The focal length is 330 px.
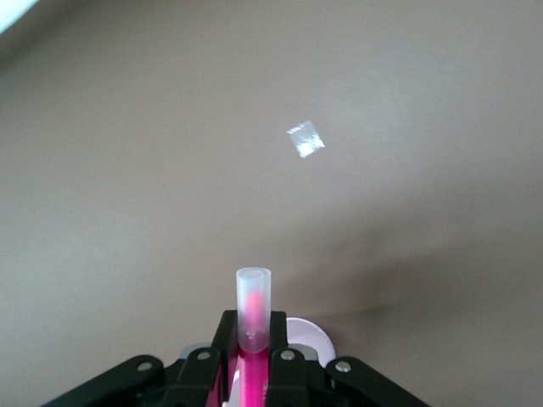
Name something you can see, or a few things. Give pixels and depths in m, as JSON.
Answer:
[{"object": "pale pink cup", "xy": [311, 335], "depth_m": 0.327}, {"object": "pink marker", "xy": [253, 298], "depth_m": 0.143}]

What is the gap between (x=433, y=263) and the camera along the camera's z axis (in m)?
0.297

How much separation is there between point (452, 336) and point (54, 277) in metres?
0.475

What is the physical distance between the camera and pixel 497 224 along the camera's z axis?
0.278 m

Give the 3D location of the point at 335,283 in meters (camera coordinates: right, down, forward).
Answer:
(0.061, 0.076, 0.326)

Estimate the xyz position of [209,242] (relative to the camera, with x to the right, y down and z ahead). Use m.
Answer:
(-0.071, 0.039, 0.359)

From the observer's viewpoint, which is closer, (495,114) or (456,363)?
(495,114)

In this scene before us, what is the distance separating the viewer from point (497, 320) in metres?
0.289

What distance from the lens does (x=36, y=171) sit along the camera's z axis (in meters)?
0.413

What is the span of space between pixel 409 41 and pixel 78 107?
35.9 cm

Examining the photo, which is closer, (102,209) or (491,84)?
(491,84)

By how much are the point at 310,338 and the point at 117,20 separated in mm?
389

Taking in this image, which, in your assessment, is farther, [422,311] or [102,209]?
[102,209]

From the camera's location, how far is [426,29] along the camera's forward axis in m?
0.271

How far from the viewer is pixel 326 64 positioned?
29.7 cm

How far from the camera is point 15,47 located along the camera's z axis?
1.284ft

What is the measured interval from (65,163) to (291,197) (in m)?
0.284

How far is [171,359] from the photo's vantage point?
397 mm
